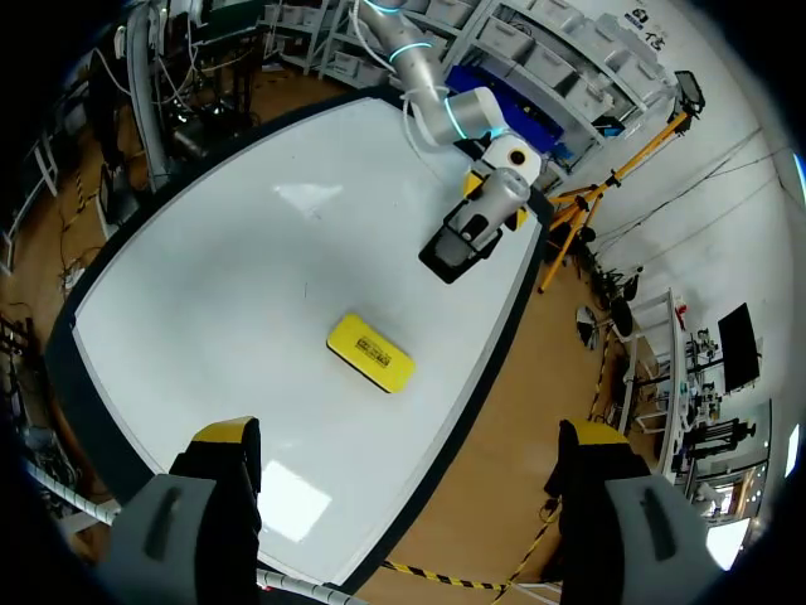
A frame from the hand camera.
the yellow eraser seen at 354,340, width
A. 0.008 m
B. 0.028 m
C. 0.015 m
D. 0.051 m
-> D
